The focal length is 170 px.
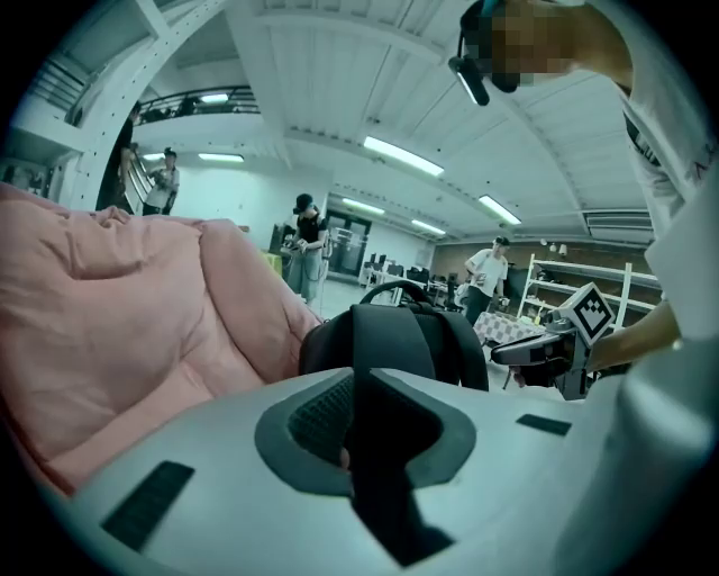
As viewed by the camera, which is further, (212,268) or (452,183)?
(452,183)

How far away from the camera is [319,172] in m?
3.514

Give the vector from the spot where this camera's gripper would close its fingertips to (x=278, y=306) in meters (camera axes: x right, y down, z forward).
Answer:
(-0.193, -0.008, 0.241)

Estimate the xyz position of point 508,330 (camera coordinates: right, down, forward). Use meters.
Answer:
(1.459, 0.442, 1.361)

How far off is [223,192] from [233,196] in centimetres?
29.5

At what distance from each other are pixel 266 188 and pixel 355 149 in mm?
2210

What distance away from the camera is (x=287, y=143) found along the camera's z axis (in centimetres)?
239.4

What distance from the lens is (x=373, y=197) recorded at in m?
4.508

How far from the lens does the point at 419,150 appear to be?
2.230 metres

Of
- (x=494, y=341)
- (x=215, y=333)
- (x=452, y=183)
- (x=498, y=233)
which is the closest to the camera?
(x=215, y=333)

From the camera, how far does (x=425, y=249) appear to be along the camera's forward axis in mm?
5200

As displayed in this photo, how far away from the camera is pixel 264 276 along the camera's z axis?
35.6 centimetres

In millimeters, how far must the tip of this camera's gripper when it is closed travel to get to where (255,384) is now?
304

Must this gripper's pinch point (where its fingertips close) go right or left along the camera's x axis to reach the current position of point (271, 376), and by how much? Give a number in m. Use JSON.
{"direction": "left", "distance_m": 0.196}

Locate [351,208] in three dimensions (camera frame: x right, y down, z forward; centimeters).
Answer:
(-33.4, -234.8, 488.9)

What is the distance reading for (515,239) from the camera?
3.514m

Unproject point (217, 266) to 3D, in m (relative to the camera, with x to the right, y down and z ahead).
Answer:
(-0.289, -0.040, 0.279)

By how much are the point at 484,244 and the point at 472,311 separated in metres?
3.286

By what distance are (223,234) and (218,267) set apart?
0.083 m

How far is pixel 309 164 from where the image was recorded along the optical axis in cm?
339.0

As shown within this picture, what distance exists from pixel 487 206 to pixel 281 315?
4.544 m

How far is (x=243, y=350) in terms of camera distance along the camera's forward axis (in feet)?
0.940

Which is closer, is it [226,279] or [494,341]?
[226,279]

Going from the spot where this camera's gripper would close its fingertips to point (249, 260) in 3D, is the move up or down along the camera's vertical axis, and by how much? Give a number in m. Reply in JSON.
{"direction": "up", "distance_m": 0.111}

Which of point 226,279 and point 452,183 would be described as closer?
point 226,279

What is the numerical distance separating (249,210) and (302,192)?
1277 millimetres

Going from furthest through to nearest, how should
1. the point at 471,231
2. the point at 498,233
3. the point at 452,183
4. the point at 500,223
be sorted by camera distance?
the point at 471,231 > the point at 498,233 > the point at 500,223 > the point at 452,183
